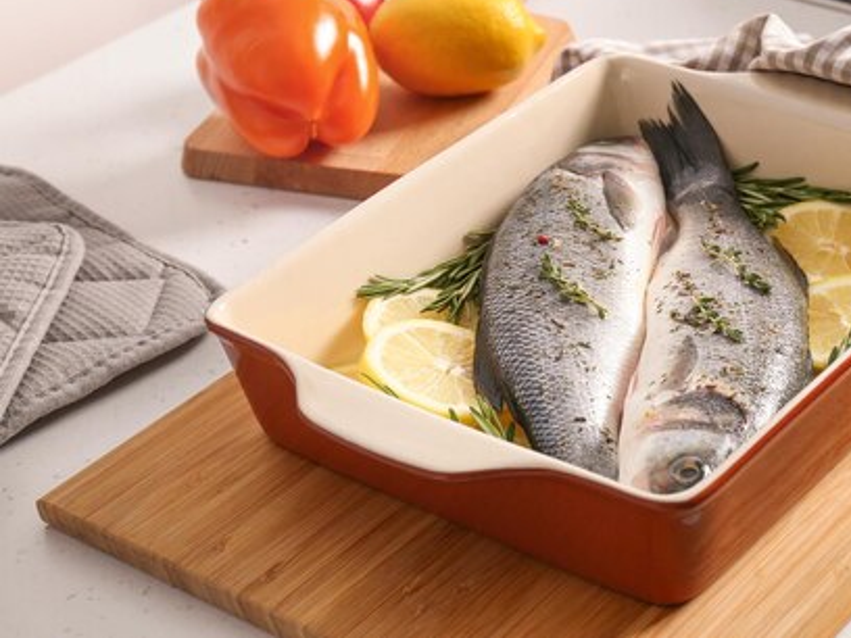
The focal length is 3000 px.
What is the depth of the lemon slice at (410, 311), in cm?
129.5
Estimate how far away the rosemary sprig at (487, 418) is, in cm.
122.5
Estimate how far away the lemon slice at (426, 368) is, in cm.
126.2
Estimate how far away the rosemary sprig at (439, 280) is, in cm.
131.5
